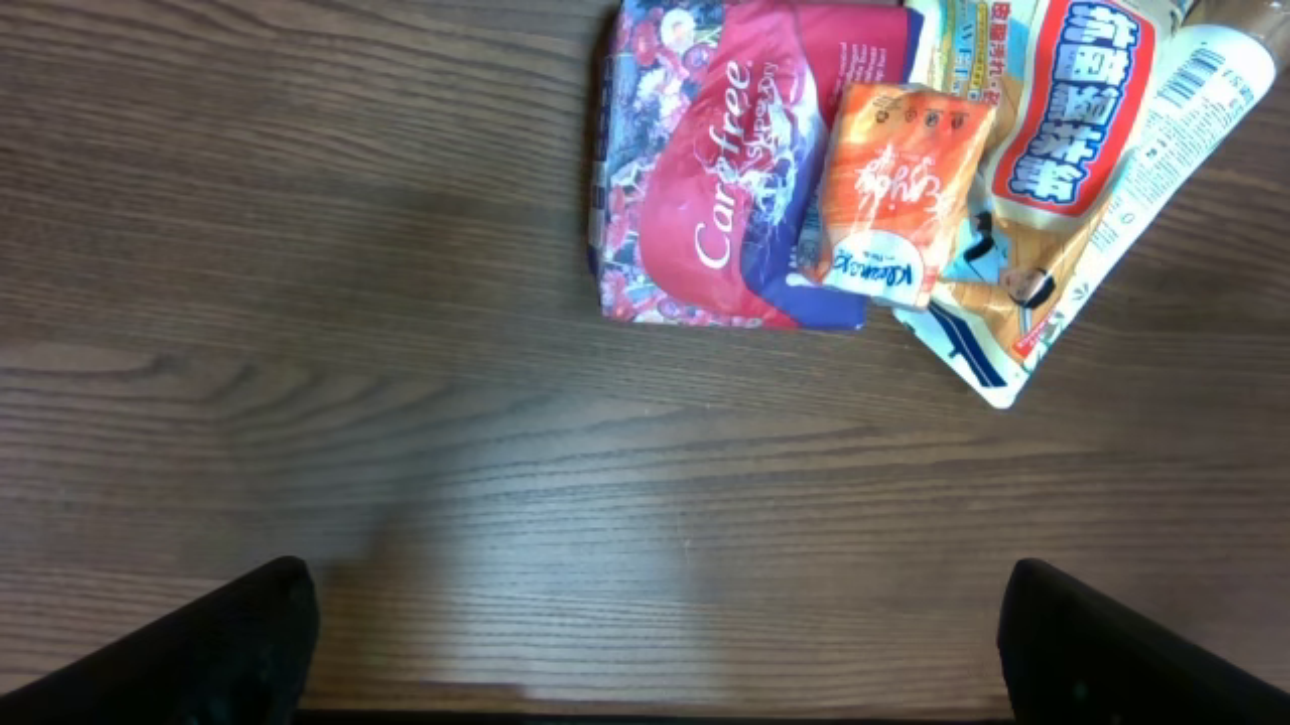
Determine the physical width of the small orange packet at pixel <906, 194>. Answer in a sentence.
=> The small orange packet at pixel <906, 194> is approximately 2.0 in in width.
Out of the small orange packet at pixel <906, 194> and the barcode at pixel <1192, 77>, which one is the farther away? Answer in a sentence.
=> Depth comparison of the small orange packet at pixel <906, 194> and the barcode at pixel <1192, 77>: the farther is the barcode.
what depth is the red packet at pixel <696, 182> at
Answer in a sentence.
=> The red packet at pixel <696, 182> sits 10.0 in from the camera.
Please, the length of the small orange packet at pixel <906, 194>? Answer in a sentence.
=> The longest visible dimension of the small orange packet at pixel <906, 194> is 2.9 in.
